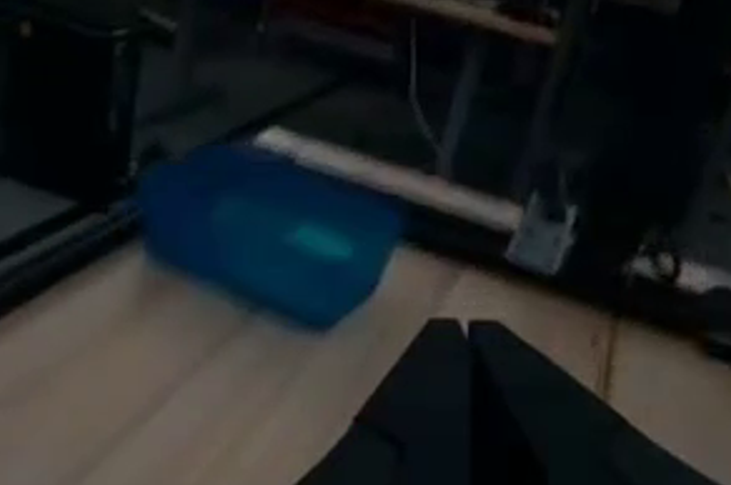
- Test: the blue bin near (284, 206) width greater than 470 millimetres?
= no
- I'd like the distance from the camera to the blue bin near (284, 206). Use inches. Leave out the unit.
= 27.3
